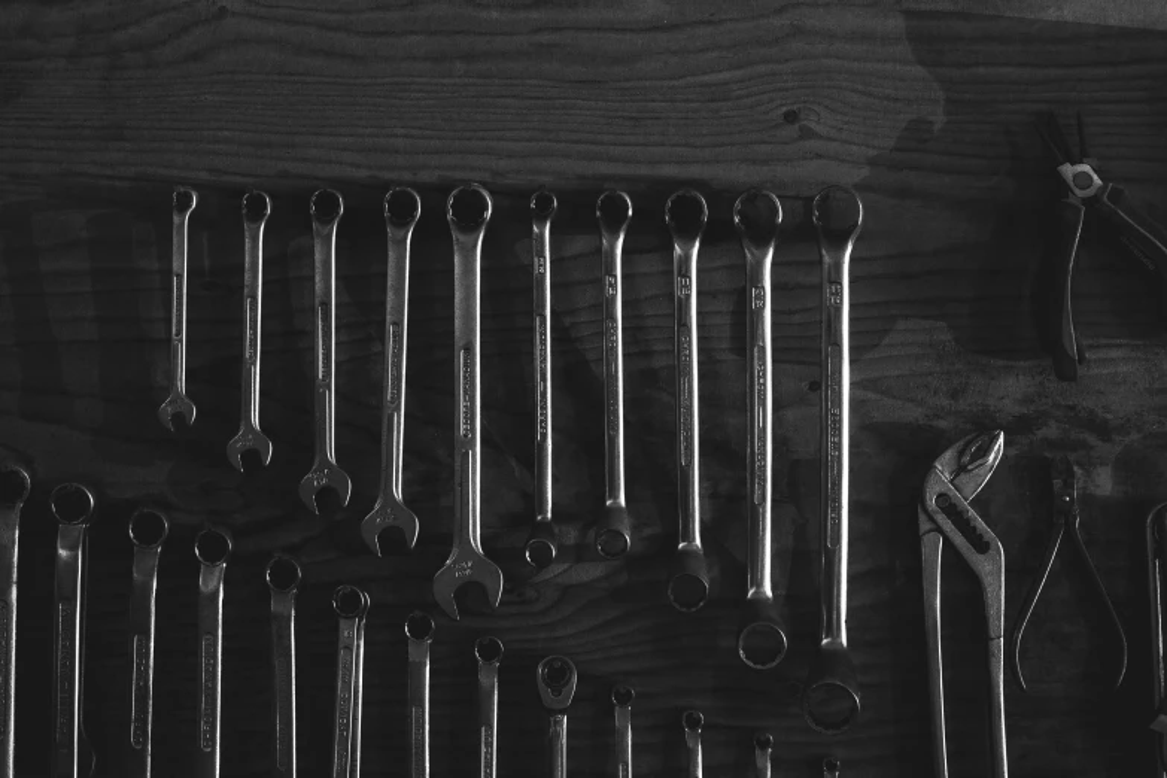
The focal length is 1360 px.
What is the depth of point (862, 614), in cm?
71.0
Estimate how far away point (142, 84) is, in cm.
73.0
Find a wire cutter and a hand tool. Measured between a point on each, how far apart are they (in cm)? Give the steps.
Wire cutter: pixel (1060, 528), depth ≈ 69.6 cm
Hand tool: pixel (833, 459), depth ≈ 69.2 cm
Gap across the image ≈ 12.2 cm
Depth gap = 69.6 - 69.2 = 0.4 cm
Total distance = sqrt(gap across the image^2 + depth gap^2) = sqrt(12.2^2 + 0.4^2) = 12.2 cm
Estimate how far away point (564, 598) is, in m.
0.715
